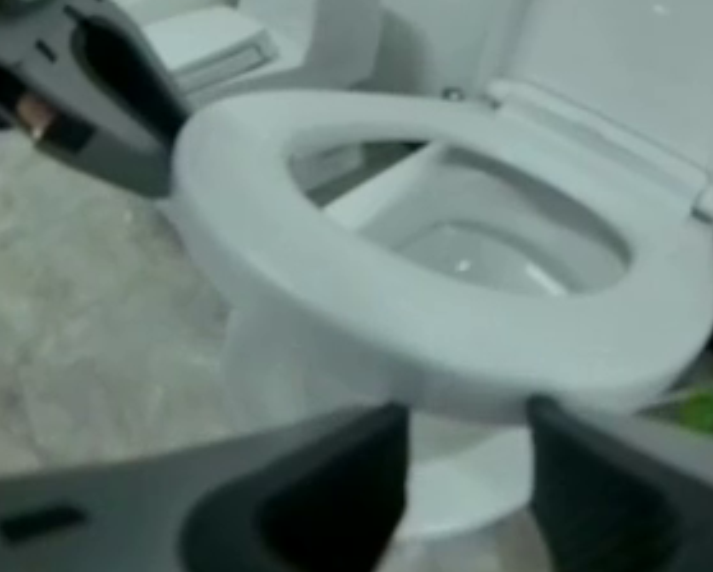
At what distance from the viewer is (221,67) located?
703 mm

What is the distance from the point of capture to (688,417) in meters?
0.62

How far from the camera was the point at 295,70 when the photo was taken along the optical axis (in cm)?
76.6

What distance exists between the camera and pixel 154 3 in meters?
1.25

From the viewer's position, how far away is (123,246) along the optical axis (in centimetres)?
102.8

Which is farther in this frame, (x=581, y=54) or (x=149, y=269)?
(x=149, y=269)

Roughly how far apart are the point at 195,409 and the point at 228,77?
2.155 ft

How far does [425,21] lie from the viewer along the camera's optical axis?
0.84 meters

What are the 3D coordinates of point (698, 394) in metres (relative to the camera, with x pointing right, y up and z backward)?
(0.715, -0.275, -0.621)

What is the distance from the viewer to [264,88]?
0.77m

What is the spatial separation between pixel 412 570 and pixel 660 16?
90.1 centimetres

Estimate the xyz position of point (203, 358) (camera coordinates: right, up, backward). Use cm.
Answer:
(-32.4, -15.6, -83.2)

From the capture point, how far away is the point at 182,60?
0.66 m

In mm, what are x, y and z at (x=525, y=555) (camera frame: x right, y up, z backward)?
(261, -486, -576)

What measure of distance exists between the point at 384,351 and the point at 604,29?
0.51 meters

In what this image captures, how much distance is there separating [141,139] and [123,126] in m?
0.01

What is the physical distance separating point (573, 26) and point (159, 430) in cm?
98.1

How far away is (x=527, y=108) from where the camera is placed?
454mm

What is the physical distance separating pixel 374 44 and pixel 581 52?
22.84 inches

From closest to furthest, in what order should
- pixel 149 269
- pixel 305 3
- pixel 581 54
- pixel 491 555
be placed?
pixel 581 54, pixel 491 555, pixel 305 3, pixel 149 269

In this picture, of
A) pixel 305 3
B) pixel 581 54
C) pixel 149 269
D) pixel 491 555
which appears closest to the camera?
pixel 581 54
